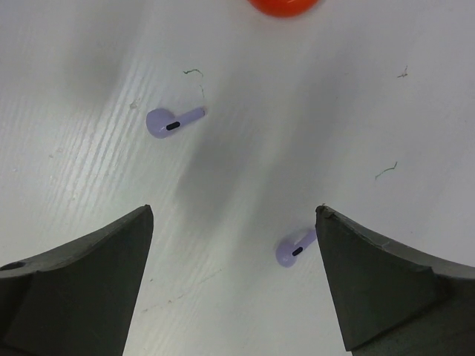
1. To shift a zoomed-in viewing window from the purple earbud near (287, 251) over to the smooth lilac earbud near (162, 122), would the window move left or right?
left
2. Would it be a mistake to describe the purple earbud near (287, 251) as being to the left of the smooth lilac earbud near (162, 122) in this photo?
yes
